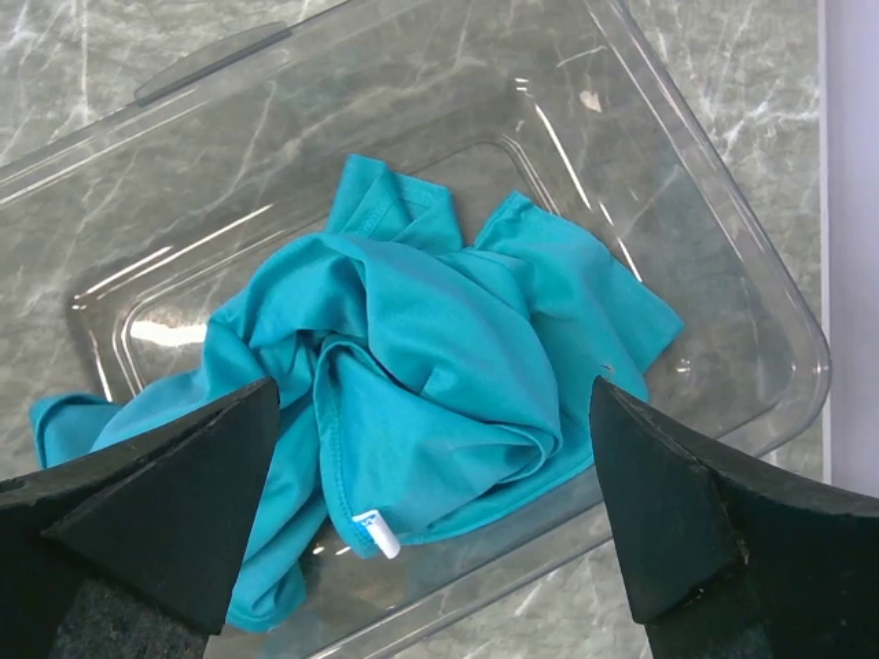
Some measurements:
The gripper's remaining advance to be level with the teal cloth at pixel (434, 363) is 77 mm.
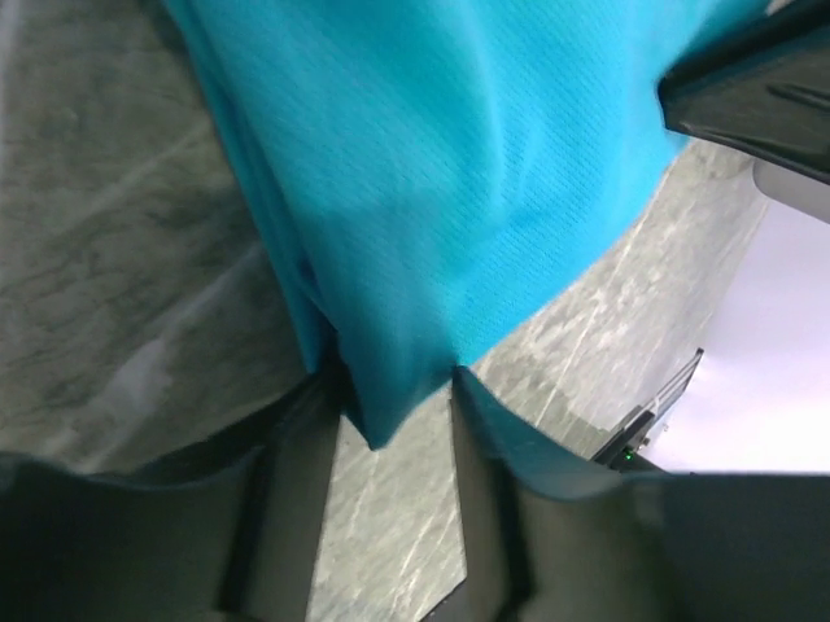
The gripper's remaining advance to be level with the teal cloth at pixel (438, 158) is 11 mm.
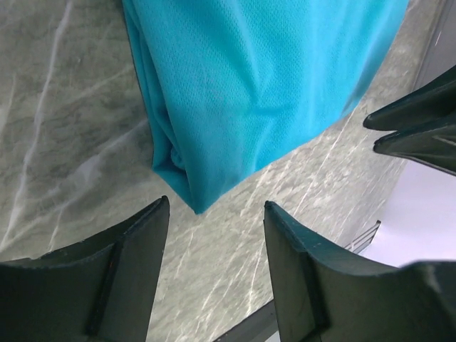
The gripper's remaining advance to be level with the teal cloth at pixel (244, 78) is 48 mm.
